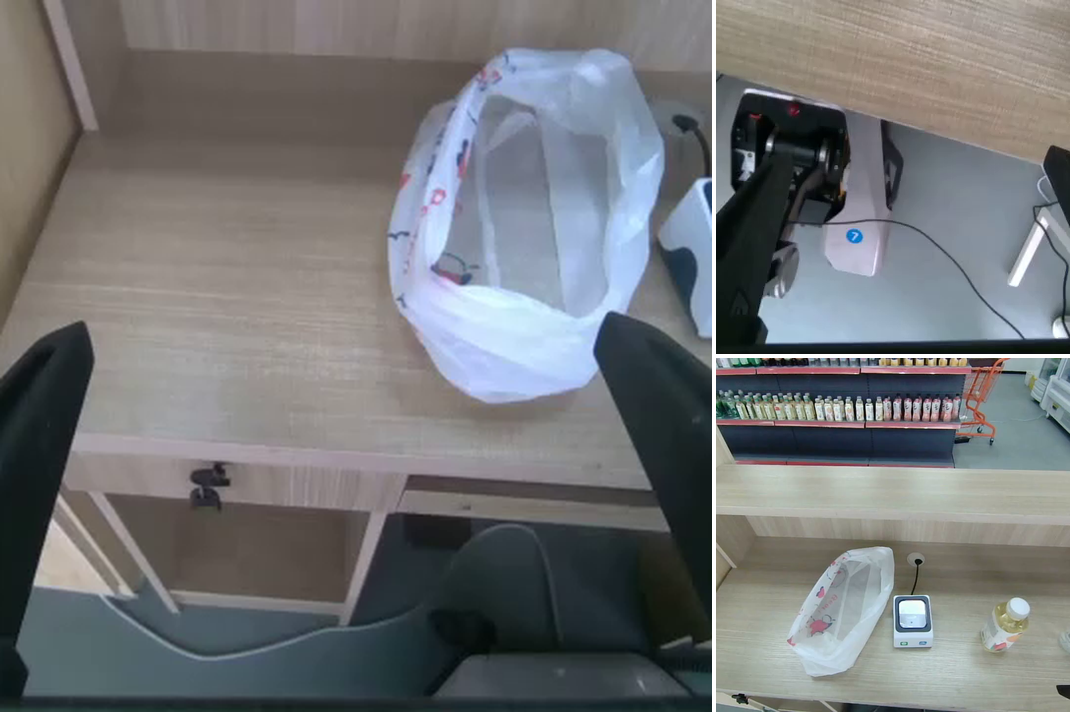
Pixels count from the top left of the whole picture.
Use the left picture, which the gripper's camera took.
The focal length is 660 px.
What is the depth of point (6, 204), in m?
0.542
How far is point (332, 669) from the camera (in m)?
1.042
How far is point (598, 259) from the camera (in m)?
0.517
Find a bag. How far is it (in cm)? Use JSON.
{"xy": [517, 208], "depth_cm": 58.0}
